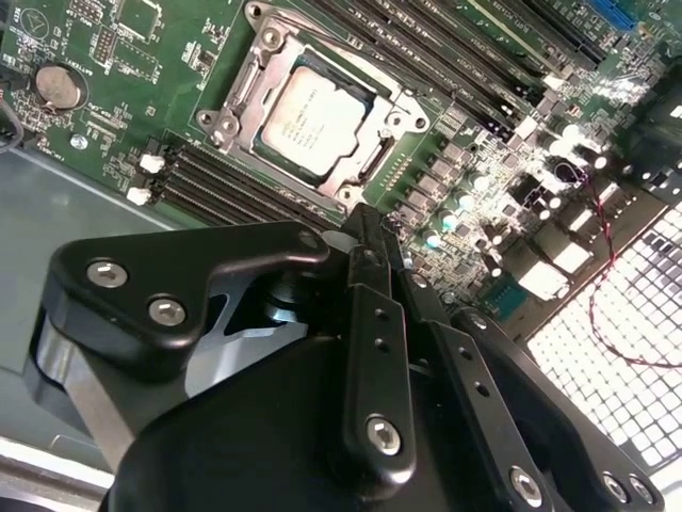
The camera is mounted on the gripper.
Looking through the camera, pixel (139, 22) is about 19.3 centimeters away.
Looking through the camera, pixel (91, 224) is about 20.7 centimeters away.
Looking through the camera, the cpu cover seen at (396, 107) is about 20.7 centimeters away.
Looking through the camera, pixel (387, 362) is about 7.8 centimeters away.
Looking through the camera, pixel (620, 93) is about 20.9 centimeters away.
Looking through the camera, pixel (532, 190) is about 22.3 centimeters away.
